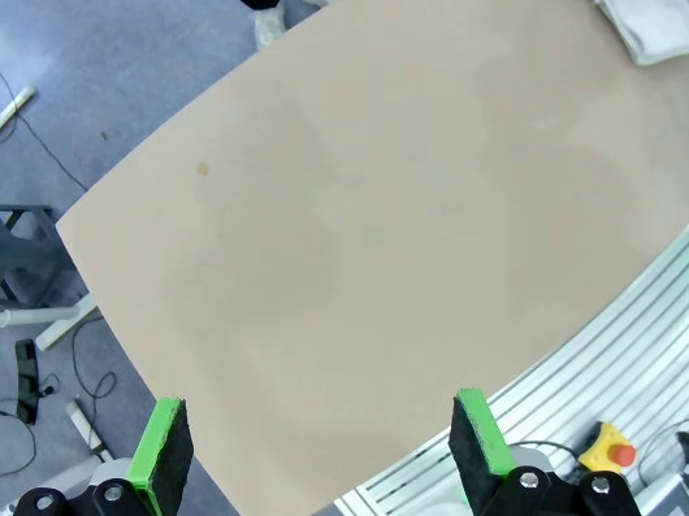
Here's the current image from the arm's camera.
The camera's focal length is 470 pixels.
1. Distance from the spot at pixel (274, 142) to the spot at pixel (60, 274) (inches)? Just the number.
56.2
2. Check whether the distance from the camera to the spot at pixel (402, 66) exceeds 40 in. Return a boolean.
false
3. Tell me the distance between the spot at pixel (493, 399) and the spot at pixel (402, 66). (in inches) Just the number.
21.4
